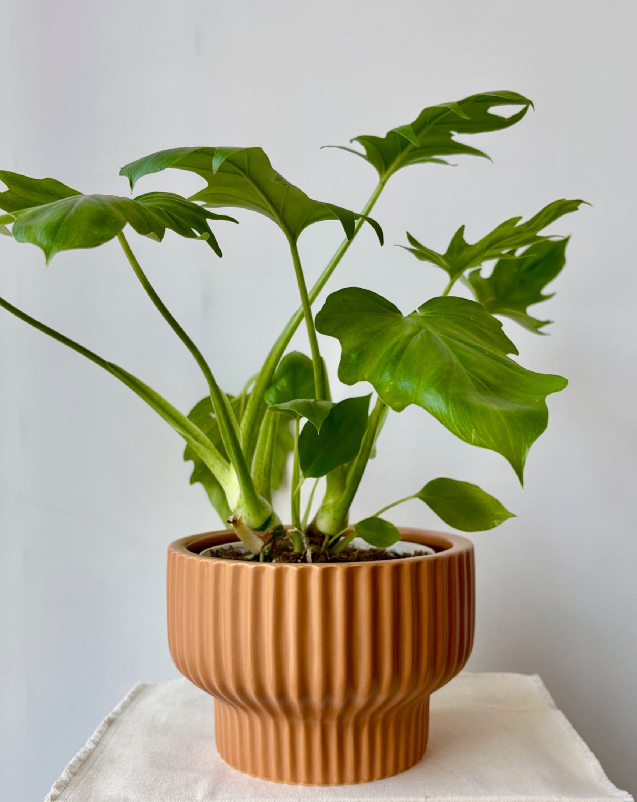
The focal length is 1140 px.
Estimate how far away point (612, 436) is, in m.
0.887
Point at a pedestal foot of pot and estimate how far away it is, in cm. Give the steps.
Location: (322, 744)
Endpoints: (218, 744), (426, 742)
Size in the image = sqrt((426 - 218)**2 + (744 - 742)**2) = 208 px
Physical size ~ 12.1 cm
Distance from the camera = focal length * physical size / size in the image = 1140 * 12.1 / 208 = 66.3 cm
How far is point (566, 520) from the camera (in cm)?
89.3
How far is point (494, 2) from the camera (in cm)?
88.9
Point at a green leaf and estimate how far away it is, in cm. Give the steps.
Location: (247, 186)
Endpoints: (131, 162), (381, 232)
Size in the image = sqrt((381 - 131)**2 + (232 - 162)**2) = 260 px
Physical size ~ 14.5 cm
Distance from the camera = focal length * physical size / size in the image = 1140 * 14.5 / 260 = 63.6 cm
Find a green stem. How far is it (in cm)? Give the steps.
Location: (220, 406)
Endpoints: (122, 233), (266, 522)
Size in the image = sqrt((266 - 122)**2 + (522 - 233)**2) = 323 px
Physical size ~ 18.7 cm
Distance from the camera = focal length * physical size / size in the image = 1140 * 18.7 / 323 = 66.0 cm
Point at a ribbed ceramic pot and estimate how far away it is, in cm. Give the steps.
Location: (321, 653)
Endpoints: (175, 658), (470, 649)
Size in the image = sqrt((470 - 175)**2 + (658 - 649)**2) = 295 px
Physical size ~ 16.5 cm
Distance from the camera = focal length * physical size / size in the image = 1140 * 16.5 / 295 = 63.8 cm
